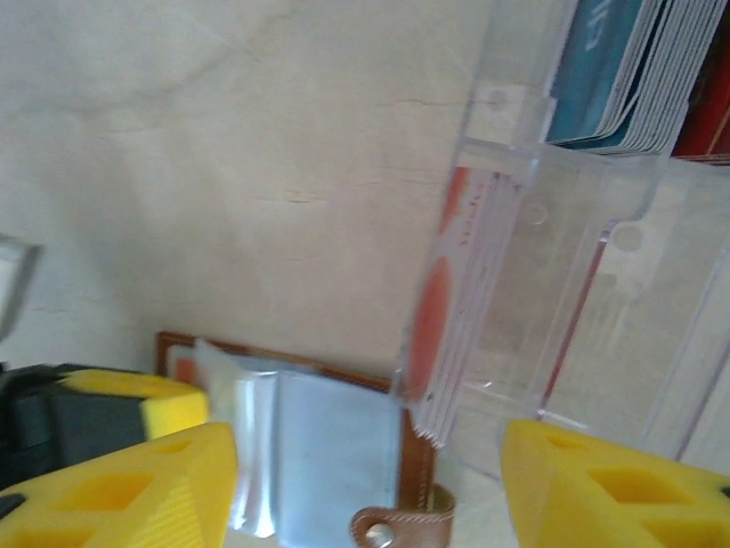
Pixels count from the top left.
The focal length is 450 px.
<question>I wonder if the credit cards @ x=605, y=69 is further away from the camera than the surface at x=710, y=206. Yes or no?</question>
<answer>no</answer>
